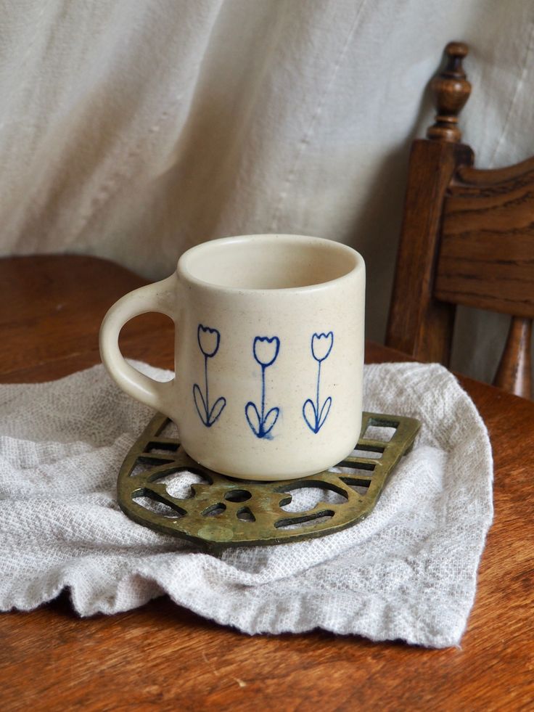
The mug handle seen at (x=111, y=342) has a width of 1.4 inches.
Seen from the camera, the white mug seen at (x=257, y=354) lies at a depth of 21.2 inches.
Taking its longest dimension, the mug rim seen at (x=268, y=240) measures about 3.4 inches.
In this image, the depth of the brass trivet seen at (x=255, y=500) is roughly 21.8 inches.
